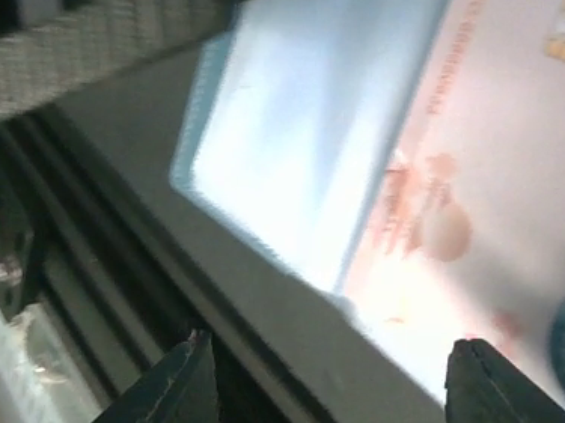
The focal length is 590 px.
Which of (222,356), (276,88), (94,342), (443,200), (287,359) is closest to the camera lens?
(443,200)

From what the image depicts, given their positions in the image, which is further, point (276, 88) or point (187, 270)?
point (187, 270)

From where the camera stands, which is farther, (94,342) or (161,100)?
(94,342)

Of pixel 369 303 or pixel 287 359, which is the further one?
pixel 287 359

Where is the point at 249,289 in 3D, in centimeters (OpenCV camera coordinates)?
(-1.0, 2.5, 19.1)

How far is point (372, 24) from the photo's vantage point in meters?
0.13

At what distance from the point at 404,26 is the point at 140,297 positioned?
16.1cm

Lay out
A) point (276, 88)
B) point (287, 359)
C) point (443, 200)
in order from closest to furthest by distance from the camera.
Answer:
1. point (443, 200)
2. point (276, 88)
3. point (287, 359)

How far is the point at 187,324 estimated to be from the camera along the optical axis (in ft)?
0.72

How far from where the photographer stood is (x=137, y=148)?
0.23m

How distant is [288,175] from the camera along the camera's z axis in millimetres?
156

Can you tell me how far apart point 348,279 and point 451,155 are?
0.04 metres

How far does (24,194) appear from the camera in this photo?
292mm

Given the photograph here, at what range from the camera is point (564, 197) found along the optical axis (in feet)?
0.34

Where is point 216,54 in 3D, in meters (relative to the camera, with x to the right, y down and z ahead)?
(-0.020, -0.047, 0.176)

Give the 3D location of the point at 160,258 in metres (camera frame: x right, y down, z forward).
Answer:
(-0.046, 0.017, 0.227)

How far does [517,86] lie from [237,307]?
12.1 cm

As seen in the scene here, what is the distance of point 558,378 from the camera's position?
0.10 meters

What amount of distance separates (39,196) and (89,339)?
0.07 m

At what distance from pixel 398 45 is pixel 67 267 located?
0.688ft

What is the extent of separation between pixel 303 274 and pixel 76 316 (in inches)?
6.47

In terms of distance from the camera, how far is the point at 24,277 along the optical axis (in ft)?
0.97

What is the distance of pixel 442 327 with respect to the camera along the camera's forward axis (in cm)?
12.3
